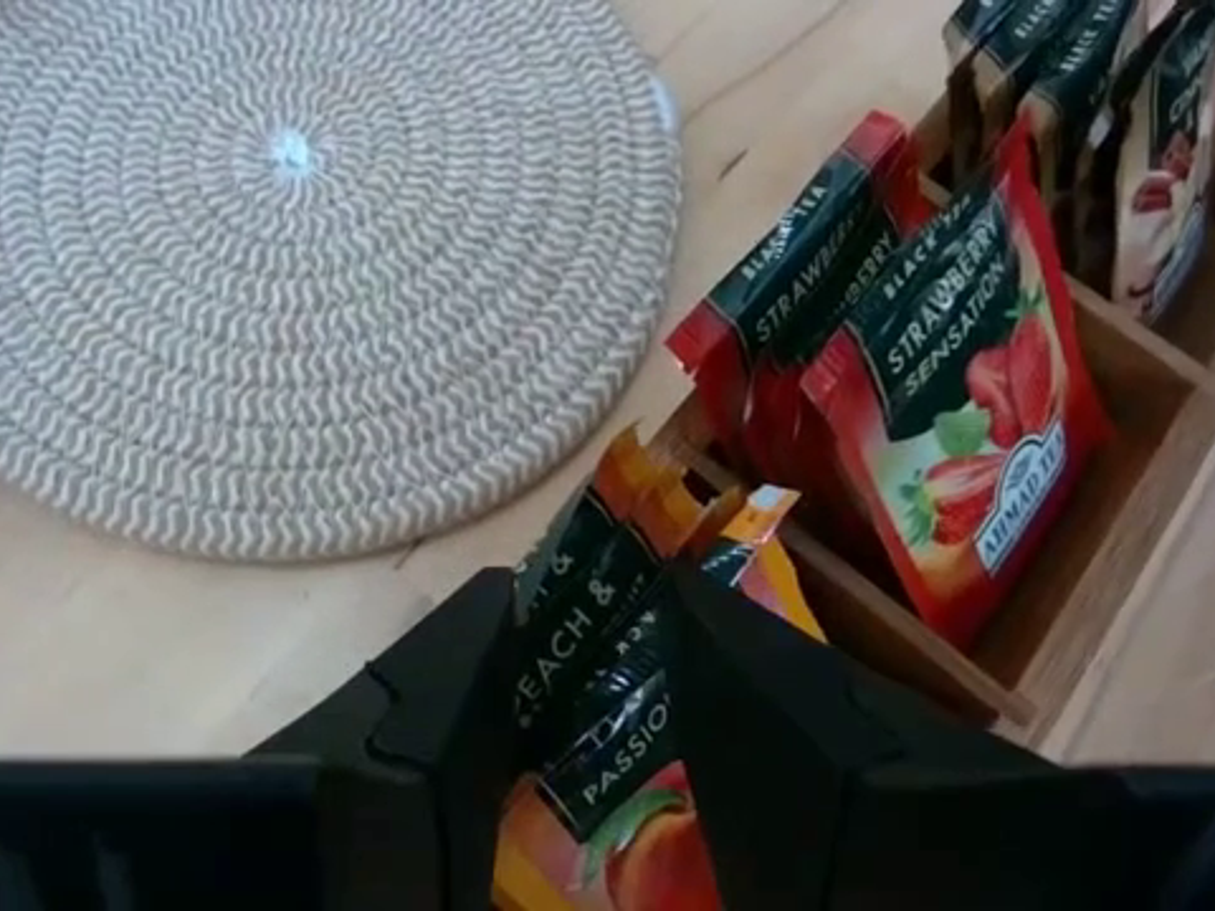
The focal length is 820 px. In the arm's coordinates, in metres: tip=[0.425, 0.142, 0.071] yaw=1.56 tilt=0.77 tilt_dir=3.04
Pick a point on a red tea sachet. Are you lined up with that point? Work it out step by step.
Red tea sachet: pixel (950, 388)
Going straight down, the gripper lands at: (591, 610)
Error right in the image: about 0.059 m
Error up in the image: about 0.038 m
Image right, in the arm's axes = (cos(yaw), sin(yaw)) = (cos(1.56), sin(1.56)) = (0.011, 1.000)
Image up, in the arm's axes = (-sin(yaw), cos(yaw)) = (-1.000, 0.011)
Move = error right * image right + error up * image up = 0.059 * (0.011, 1.000) + 0.038 * (-1.000, 0.011) = (-0.037, 0.059) m
Goal = tip + move = (0.425, 0.142) + (-0.037, 0.059) = (0.388, 0.201) m
Length of the move = sqrt((-0.037)^2 + 0.059^2) = 0.070 m
Lined up (within 0.02 m)? 0.070 >= 0.02, so no
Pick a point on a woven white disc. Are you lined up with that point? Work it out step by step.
Woven white disc: pixel (274, 226)
Going straight down, the gripper lands at: (591, 610)
Error right in the image: about -0.065 m
Error up in the image: about 0.104 m
Image right, in the arm's axes = (cos(yaw), sin(yaw)) = (cos(1.56), sin(1.56)) = (0.011, 1.000)
Image up, in the arm's axes = (-sin(yaw), cos(yaw)) = (-1.000, 0.011)
Move = error right * image right + error up * image up = -0.065 * (0.011, 1.000) + 0.104 * (-1.000, 0.011) = (-0.105, -0.064) m
Goal = tip + move = (0.425, 0.142) + (-0.105, -0.064) = (0.320, 0.078) m
Length of the move = sqrt((-0.105)^2 + (-0.064)^2) = 0.123 m
Lined up (within 0.02 m)? 0.123 >= 0.02, so no
